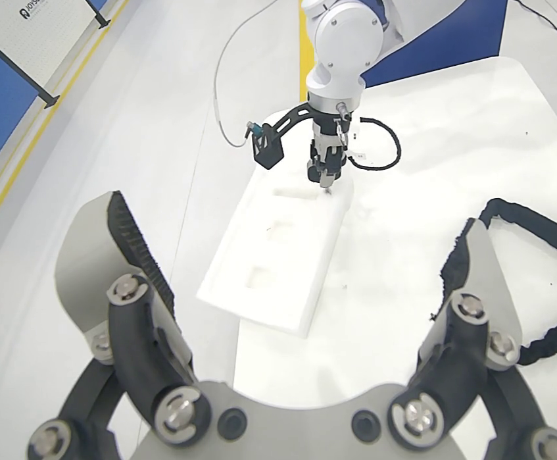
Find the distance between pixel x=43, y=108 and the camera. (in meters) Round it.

3.0 meters

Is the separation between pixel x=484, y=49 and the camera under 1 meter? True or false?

True

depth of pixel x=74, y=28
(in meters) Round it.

3.2 meters

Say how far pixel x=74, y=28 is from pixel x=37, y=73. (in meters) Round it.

0.8 meters

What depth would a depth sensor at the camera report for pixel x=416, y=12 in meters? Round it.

0.3 meters

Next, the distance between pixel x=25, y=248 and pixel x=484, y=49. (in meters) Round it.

2.5 meters

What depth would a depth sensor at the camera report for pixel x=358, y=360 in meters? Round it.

0.5 meters

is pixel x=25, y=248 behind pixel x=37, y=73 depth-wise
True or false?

False

